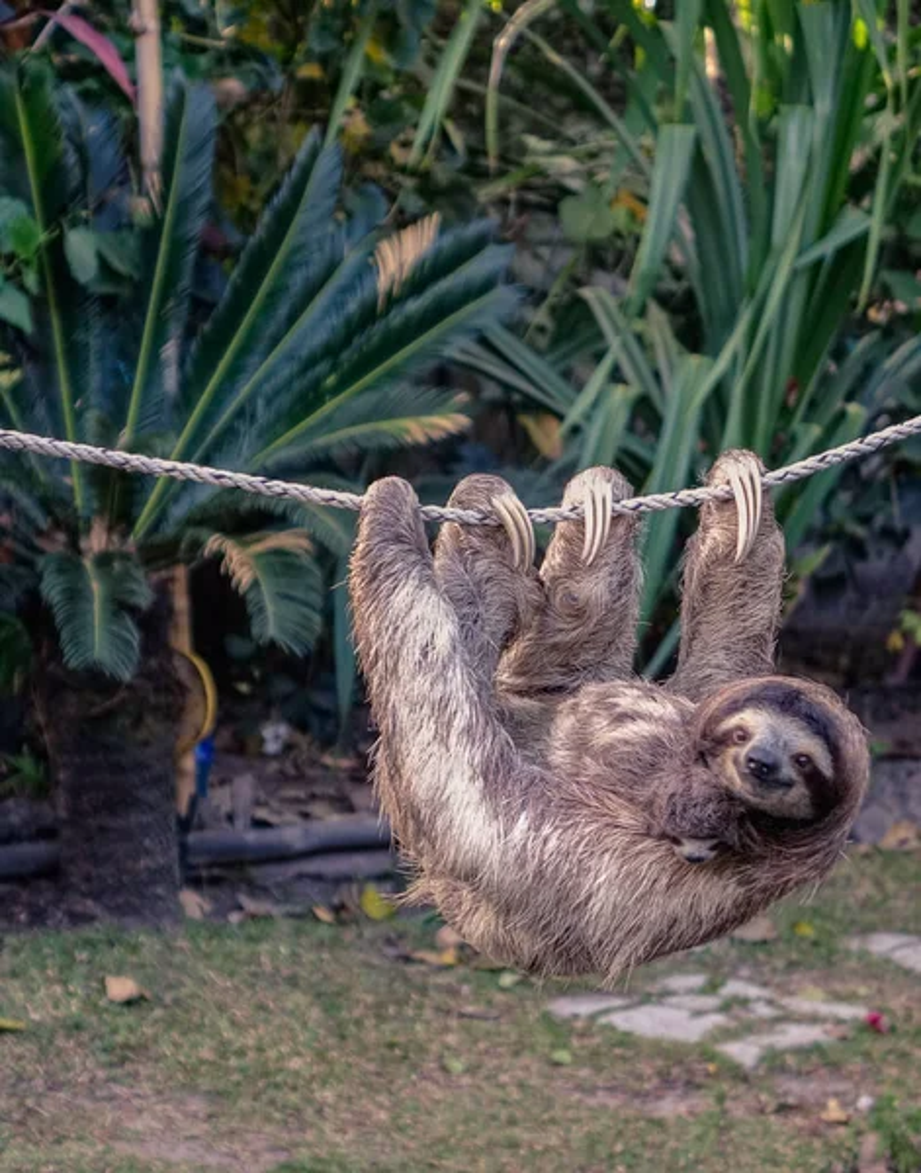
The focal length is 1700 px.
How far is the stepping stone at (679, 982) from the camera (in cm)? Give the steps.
Opposite edges: (657, 983), (706, 983)
True size ≈ 19.2 cm
Size in the image = 706 − 657 = 49 px
Depth = focal length × true size ÷ size in the image = 1700 × 19.2 ÷ 49 = 666.1 cm
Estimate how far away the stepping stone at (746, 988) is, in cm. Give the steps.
Opposite edges: (719, 989), (773, 996)
True size ≈ 21.0 cm
Size in the image = √((773 − 719)² + (996 − 989)²) = 54 px
Depth = focal length × true size ÷ size in the image = 1700 × 21.0 ÷ 54 = 661.1 cm
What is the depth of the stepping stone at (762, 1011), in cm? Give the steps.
Opposite edges: (747, 1010), (780, 1010)
True size ≈ 12.5 cm
Size in the image = 780 − 747 = 33 px
Depth = focal length × true size ÷ size in the image = 1700 × 12.5 ÷ 33 = 643.9 cm
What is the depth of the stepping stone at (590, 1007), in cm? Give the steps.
Opposite edges: (547, 1009), (634, 1000)
True size ≈ 33.1 cm
Size in the image = √((634 − 547)² + (1009 − 1000)²) = 87 px
Depth = focal length × true size ÷ size in the image = 1700 × 33.1 ÷ 87 = 646.8 cm
